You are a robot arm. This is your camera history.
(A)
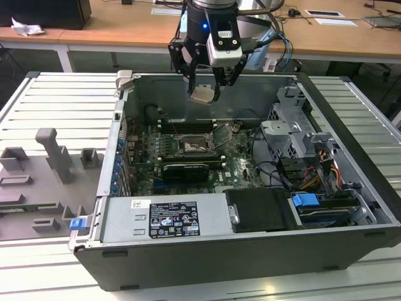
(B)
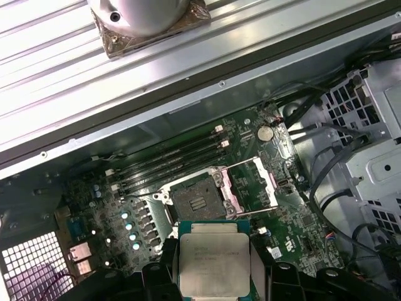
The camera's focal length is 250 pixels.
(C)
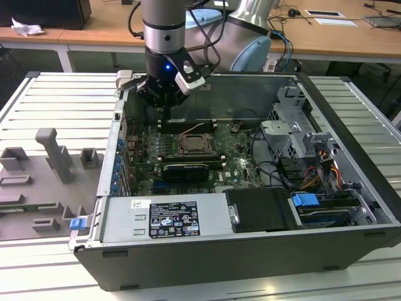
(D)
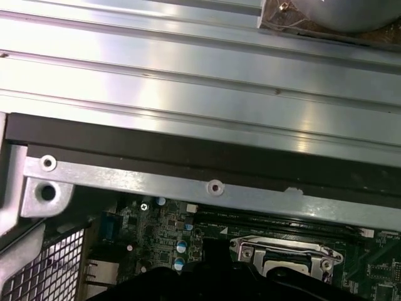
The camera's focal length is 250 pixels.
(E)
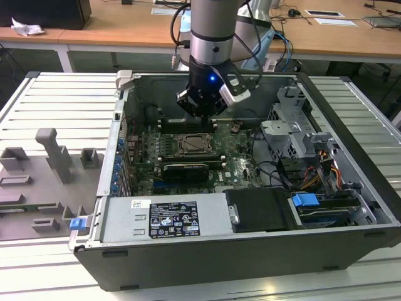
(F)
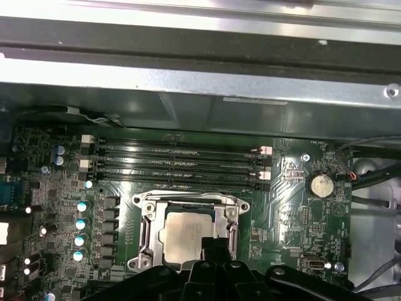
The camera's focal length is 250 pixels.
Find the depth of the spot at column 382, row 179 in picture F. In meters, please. about 0.228 meters
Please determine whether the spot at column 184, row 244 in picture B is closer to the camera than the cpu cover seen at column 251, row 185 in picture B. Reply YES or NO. YES
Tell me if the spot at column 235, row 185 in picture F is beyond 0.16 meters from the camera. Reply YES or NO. YES
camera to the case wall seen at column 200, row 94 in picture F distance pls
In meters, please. about 0.072 meters
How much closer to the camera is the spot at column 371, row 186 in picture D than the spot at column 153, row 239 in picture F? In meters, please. 0.139 meters
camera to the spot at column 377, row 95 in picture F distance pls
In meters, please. about 0.072 meters
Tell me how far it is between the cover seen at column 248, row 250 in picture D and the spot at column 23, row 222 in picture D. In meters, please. about 0.178 meters
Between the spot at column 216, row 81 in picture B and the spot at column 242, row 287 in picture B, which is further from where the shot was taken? the spot at column 216, row 81 in picture B
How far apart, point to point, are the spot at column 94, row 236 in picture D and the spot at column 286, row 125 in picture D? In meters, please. about 0.205 meters
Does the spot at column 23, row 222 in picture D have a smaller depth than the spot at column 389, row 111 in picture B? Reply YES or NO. YES
